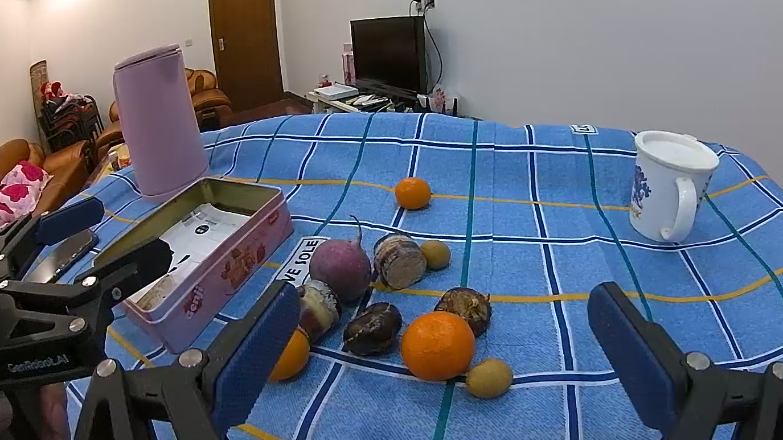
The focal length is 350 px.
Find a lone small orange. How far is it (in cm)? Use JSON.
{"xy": [412, 193], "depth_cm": 38.8}
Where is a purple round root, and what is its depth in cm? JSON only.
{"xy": [339, 270], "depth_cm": 24.7}
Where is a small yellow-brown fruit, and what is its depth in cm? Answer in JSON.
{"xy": [489, 378], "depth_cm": 18.3}
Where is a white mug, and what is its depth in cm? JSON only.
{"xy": [669, 184], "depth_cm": 28.9}
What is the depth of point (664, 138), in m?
0.333
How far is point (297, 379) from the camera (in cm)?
19.5
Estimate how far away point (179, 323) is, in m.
0.201
